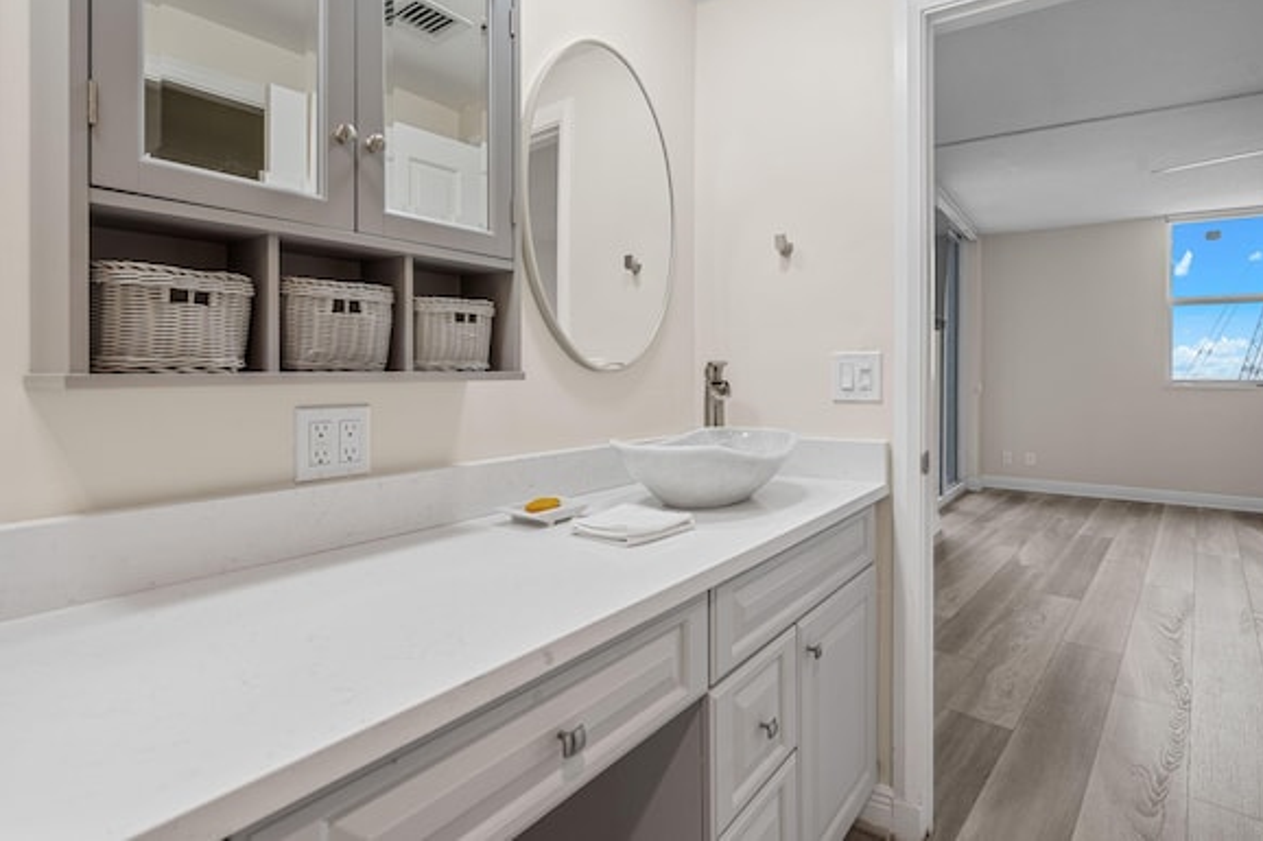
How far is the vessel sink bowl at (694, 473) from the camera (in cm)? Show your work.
Edges: (626, 467), (796, 439)
True span ≈ 34.2 cm
Span in pixels = sqrt((796 - 626)^2 + (467 - 439)^2) = 172 px
Focal length ≈ 680 px
Depth = focal length * true span / span in pixels = 680 * 34.2 / 172 = 135.2 cm
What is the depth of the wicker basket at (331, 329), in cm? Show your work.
Edges: (281, 322), (393, 322)
True span ≈ 16.5 cm
Span in pixels = 393 - 281 = 112 px
Depth = focal length * true span / span in pixels = 680 * 16.5 / 112 = 100.2 cm
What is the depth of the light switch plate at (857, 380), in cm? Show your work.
Edges: (857, 351), (857, 403)
True span ≈ 13.5 cm
Span in pixels = 403 - 351 = 52 px
Depth = focal length * true span / span in pixels = 680 * 13.5 / 52 = 176.5 cm
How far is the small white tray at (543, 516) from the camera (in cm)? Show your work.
Edges: (508, 518), (586, 507)
True span ≈ 15.0 cm
Span in pixels = sqrt((586 - 508)^2 + (518 - 507)^2) = 79 px
Depth = focal length * true span / span in pixels = 680 * 15.0 / 79 = 129.1 cm
